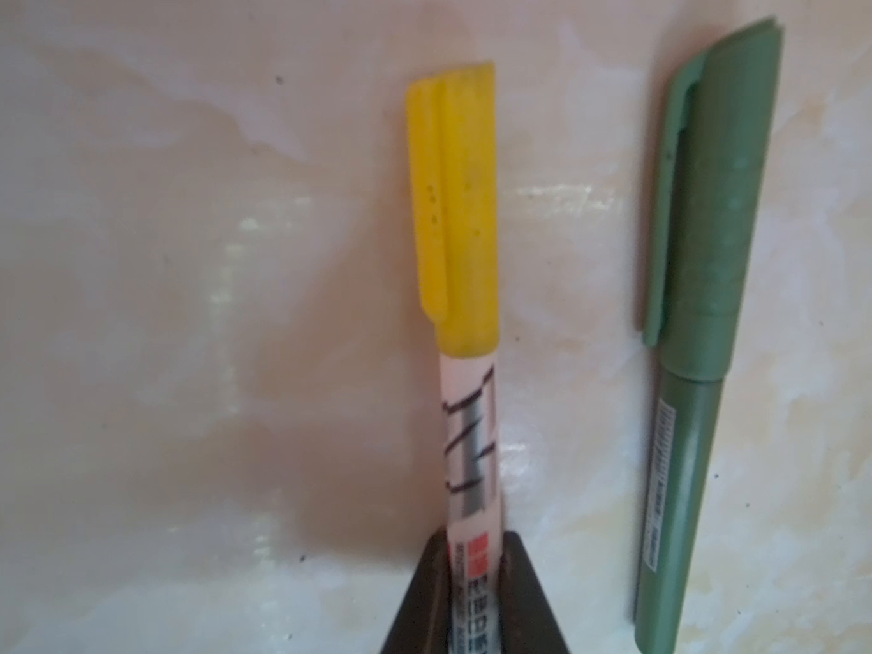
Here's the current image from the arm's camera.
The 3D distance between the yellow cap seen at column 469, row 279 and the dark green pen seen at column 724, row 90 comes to 5.0 cm.
